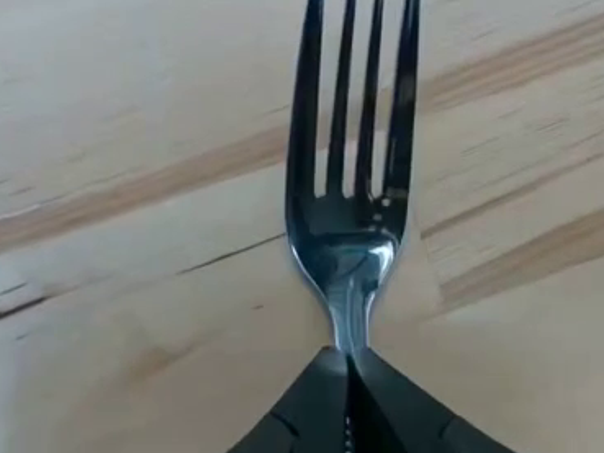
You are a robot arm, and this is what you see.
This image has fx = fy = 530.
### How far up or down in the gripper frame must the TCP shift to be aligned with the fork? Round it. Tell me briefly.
You need 3 cm up.

